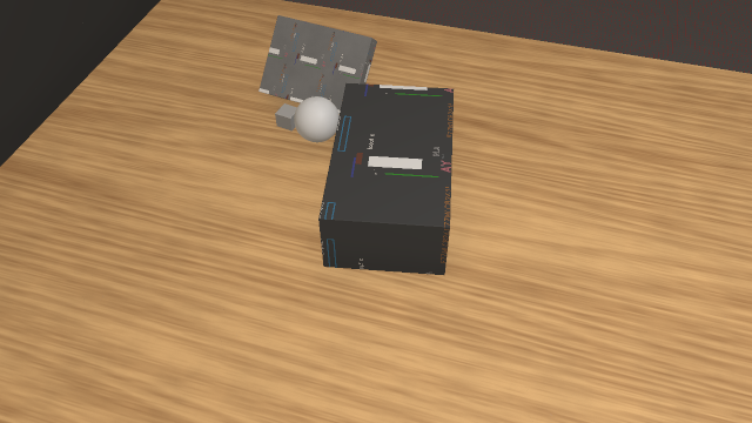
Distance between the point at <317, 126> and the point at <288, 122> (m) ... 0.062
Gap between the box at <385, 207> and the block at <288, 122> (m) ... 0.066
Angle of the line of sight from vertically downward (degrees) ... 42
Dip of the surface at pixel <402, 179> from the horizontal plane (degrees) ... 0
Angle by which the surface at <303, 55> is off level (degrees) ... 47
